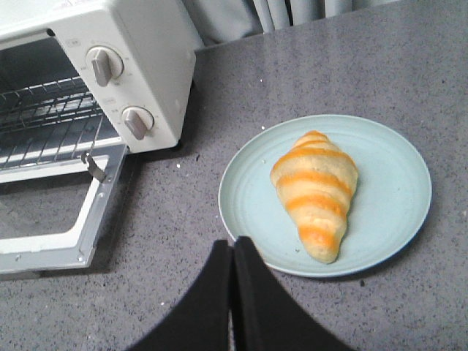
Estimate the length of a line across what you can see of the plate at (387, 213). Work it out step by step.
Physical size ≈ 19.5 cm
Edges: (219, 195), (431, 195)
Size in the image = 431 − 219 = 212 px
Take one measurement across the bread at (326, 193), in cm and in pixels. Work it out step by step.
Physical size ≈ 7.4 cm
Edges: (289, 213), (357, 177)
Size in the image = √((357 − 289)² + (213 − 177)²) = 77 px
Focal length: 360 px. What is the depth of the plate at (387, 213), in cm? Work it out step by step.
Depth = focal length × physical size ÷ size in the image = 360 × 19.5 ÷ 212 = 33.1 cm
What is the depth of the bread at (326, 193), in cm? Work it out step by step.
Depth = focal length × physical size ÷ size in the image = 360 × 7.4 ÷ 77 = 34.6 cm
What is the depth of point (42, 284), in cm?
38.5
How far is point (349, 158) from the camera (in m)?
0.35
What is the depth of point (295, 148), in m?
0.36
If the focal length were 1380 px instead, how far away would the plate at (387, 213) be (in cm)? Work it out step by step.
Depth = focal length × physical size ÷ size in the image = 1380 × 19.5 ÷ 212 = 126.9 cm
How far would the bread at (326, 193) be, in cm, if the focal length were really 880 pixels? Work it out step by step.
Depth = focal length × physical size ÷ size in the image = 880 × 7.4 ÷ 77 = 84.6 cm
